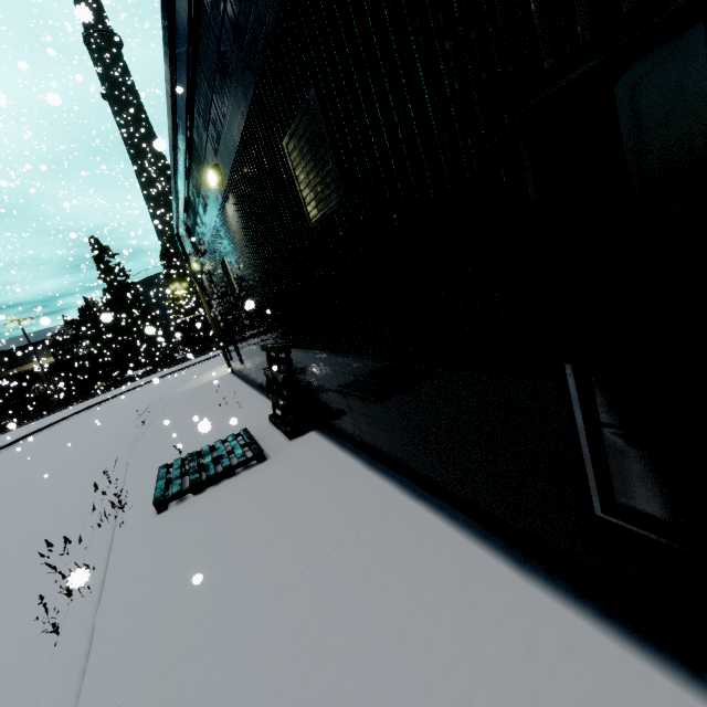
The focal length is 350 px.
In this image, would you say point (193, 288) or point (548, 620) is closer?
point (548, 620)

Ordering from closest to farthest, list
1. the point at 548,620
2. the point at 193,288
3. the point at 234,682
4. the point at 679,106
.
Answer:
the point at 679,106, the point at 548,620, the point at 234,682, the point at 193,288

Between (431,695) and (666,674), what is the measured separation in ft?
4.44

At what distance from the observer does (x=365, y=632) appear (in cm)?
280

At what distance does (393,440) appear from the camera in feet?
14.9

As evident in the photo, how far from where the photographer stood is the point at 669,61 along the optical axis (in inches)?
54.3

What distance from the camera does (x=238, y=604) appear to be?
348 centimetres

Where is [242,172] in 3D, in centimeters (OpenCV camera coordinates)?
(-185, -301, 589)

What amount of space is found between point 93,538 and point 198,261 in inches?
482

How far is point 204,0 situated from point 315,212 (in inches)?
154

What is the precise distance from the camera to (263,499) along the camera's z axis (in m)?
5.30

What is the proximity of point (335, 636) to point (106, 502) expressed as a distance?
6.41 meters

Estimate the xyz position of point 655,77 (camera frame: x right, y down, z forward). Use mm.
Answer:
(1223, -1115, 1431)

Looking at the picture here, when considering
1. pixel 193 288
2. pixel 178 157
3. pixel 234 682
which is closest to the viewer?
pixel 234 682

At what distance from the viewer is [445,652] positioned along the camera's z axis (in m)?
2.47

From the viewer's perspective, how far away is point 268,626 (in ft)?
10.3

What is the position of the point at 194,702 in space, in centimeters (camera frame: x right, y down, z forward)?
(-121, 265, 269)

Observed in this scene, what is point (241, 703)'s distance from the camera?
2.58m

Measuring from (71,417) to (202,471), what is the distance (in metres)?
25.1

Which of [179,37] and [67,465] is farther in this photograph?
[67,465]

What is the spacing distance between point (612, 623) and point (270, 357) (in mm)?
7650

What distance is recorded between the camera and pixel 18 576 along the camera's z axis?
5.96 metres
